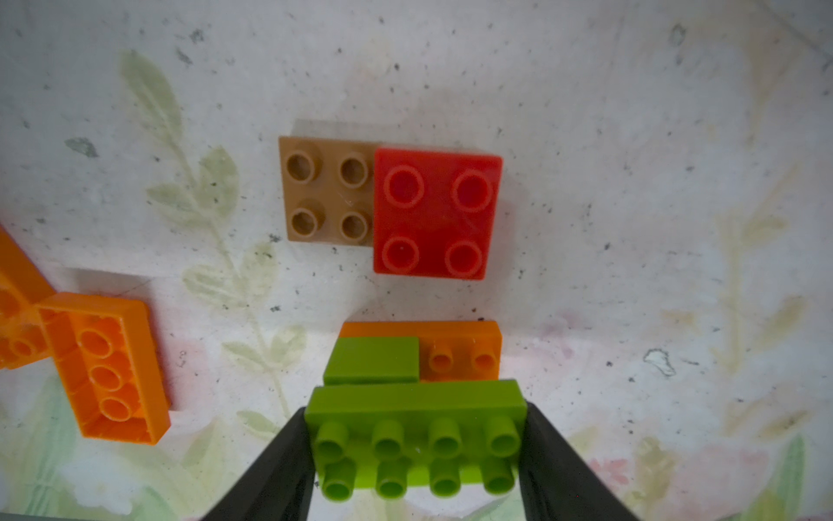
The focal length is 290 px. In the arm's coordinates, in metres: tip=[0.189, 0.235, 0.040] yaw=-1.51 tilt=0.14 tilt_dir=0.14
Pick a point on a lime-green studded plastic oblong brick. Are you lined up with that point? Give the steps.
Lime-green studded plastic oblong brick: at (437, 433)
Going straight down, the gripper lands at: (414, 421)
Gap right in the picture ≈ 0.007 m
Gap up in the picture ≈ 0.009 m, after correcting for the viewing angle (in raw pixels, the point is below the landing spot)
Picture right, in the arm's axes = (cos(yaw), sin(yaw)) = (cos(-1.51), sin(-1.51)) = (0.061, -0.998)
Picture up, in the arm's axes = (-sin(yaw), cos(yaw)) = (0.998, 0.061)
Move = gap right × picture right + gap up × picture up = 0.007 × (0.061, -0.998) + 0.009 × (0.998, 0.061) = (0.009, -0.006) m
New position = tip + move = (0.189, 0.235) + (0.009, -0.006) = (0.198, 0.229) m
Length of the move = √(0.009² + (-0.006)²) = 0.011 m
Lined up (within 0.02 m)? 0.011 < 0.02, so yes
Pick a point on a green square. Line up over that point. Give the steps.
Green square: at (380, 359)
Going straight down, the gripper lands at: (414, 421)
Gap right in the picture ≈ -0.012 m
Gap up in the picture ≈ 0.014 m
Picture right, in the arm's axes = (cos(yaw), sin(yaw)) = (cos(-1.51), sin(-1.51)) = (0.061, -0.998)
Picture up, in the arm's axes = (-sin(yaw), cos(yaw)) = (0.998, 0.061)
Move = gap right × picture right + gap up × picture up = -0.012 × (0.061, -0.998) + 0.014 × (0.998, 0.061) = (0.013, 0.013) m
New position = tip + move = (0.189, 0.235) + (0.013, 0.013) = (0.202, 0.248) m
Length of the move = √(0.013² + 0.013²) = 0.018 m
Lined up already (within 0.02 m)? 0.018 < 0.02, so yes
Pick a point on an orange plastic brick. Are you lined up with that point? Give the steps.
Orange plastic brick: at (100, 339)
Going straight down, the gripper lands at: (414, 421)
Gap right in the picture ≈ -0.122 m
Gap up in the picture ≈ 0.012 m
Picture right, in the arm's axes = (cos(yaw), sin(yaw)) = (cos(-1.51), sin(-1.51)) = (0.061, -0.998)
Picture up, in the arm's axes = (-sin(yaw), cos(yaw)) = (0.998, 0.061)
Move = gap right × picture right + gap up × picture up = -0.122 × (0.061, -0.998) + 0.012 × (0.998, 0.061) = (0.005, 0.122) m
New position = tip + move = (0.189, 0.235) + (0.005, 0.122) = (0.194, 0.357) m
Length of the move = √(0.005² + 0.122²) = 0.122 m
Lined up (within 0.02 m)? 0.122 ≥ 0.02, so no
